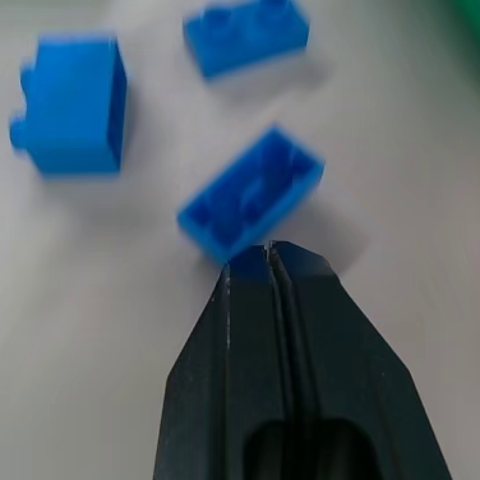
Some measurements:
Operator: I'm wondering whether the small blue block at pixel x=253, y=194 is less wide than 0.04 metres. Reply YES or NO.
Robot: YES.
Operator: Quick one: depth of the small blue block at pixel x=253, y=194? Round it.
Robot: About 0.11 metres.
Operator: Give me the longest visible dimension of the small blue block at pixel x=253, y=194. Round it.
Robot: About 0.03 metres.
